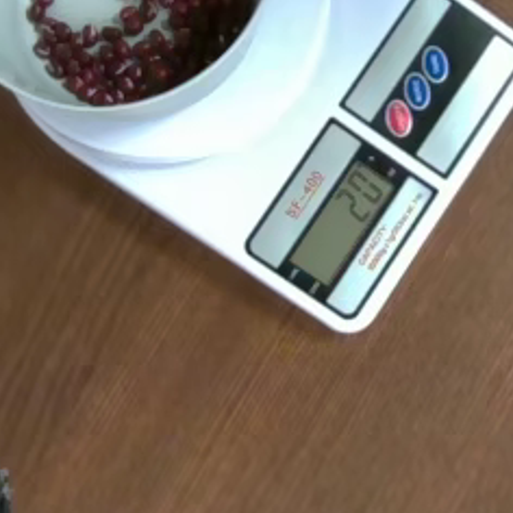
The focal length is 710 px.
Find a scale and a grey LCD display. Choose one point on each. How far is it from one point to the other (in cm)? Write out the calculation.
Scale: pixel (355, 114), depth ≈ 30.2 cm
Grey LCD display: pixel (359, 196), depth ≈ 30.1 cm
Difference across the image ≈ 3.5 cm
Depth difference = 30.2 − 30.1 = 0.1 cm
Distance = √(difference across the image² + depth difference²) = √(3.5² + 0.1²) = 3.5 cm
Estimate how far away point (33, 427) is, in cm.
30.9
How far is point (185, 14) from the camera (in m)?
0.28
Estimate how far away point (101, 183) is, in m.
0.32
